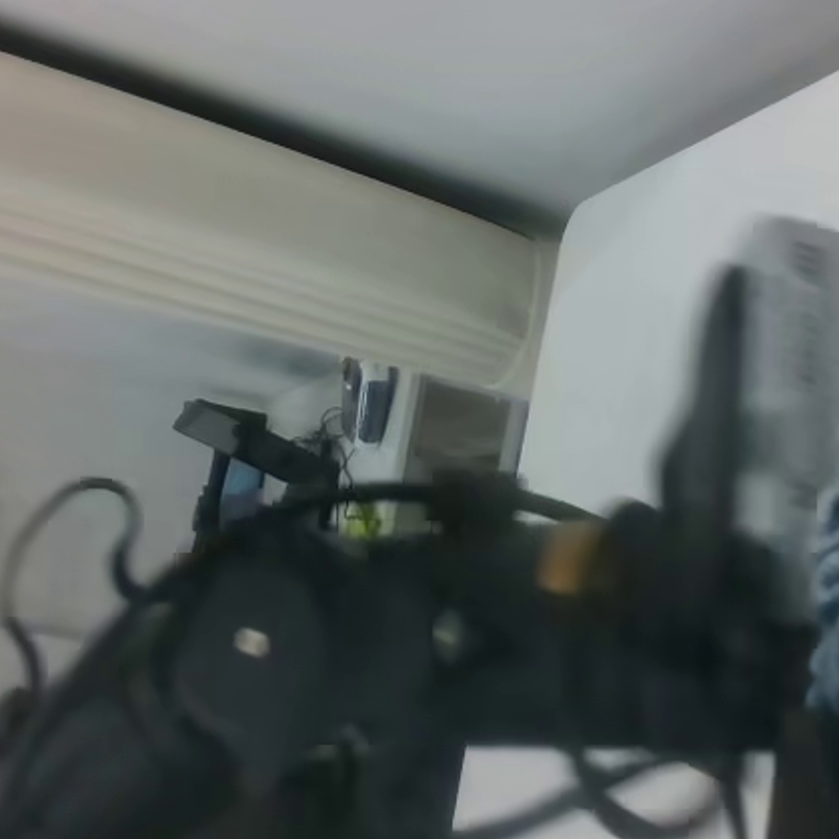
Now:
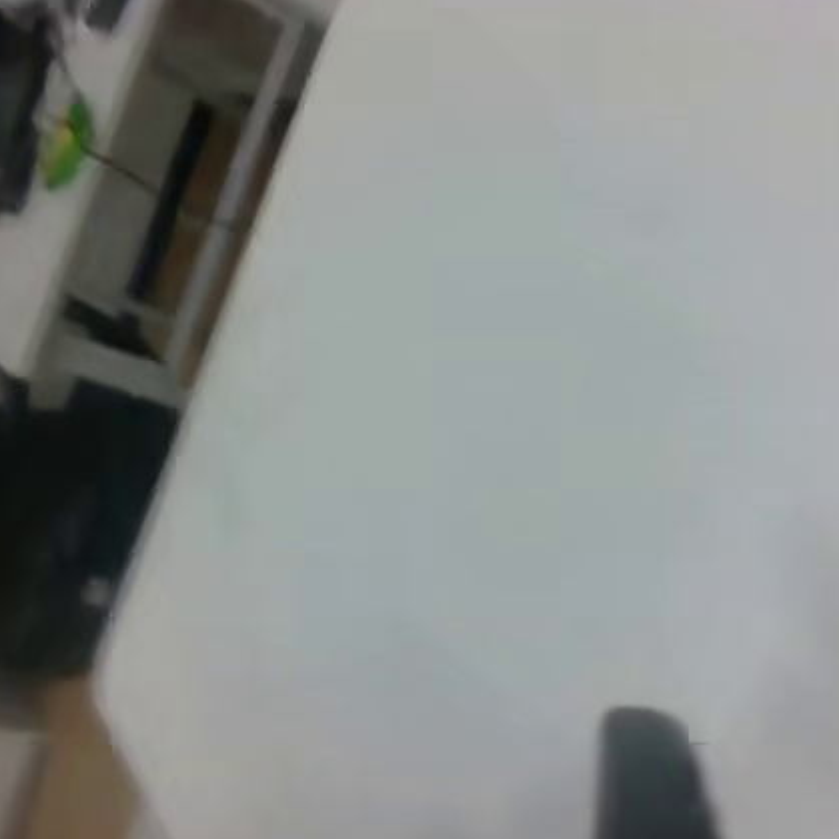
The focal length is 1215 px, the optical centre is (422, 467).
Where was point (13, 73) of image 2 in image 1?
[311, 486]
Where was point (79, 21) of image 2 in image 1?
[355, 439]
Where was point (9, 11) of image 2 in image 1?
[301, 442]
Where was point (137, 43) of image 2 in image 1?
[401, 441]
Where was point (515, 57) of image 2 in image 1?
[647, 412]
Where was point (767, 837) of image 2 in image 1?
out of view
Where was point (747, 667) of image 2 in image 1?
out of view
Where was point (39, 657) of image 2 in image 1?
out of view
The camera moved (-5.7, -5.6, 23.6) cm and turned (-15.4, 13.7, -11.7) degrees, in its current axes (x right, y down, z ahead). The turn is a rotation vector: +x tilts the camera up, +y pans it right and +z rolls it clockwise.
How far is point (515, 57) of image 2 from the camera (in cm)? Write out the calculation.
In image 1: (647, 412)
Lens distortion: small
Without the rotation = (647, 412) rotated by (15.4, -13.7, 11.7) degrees = (399, 96)
Shift in x = 399 - 515 = -116 px
Pixels from centre = 399 - 422 = -23 px
Depth = (focal length * move right - pixels from centre * move ahead) / shift = (1215 * (-5.7) - (-23) * 23.6) / (-116) = (-6925.5 - (-542.8)) / (-116) = -6382.7 / (-116) = 55.0 cm
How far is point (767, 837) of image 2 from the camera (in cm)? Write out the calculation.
In image 1: out of view, so can't triangulate
Estimated depth ≈ 34.8 cm
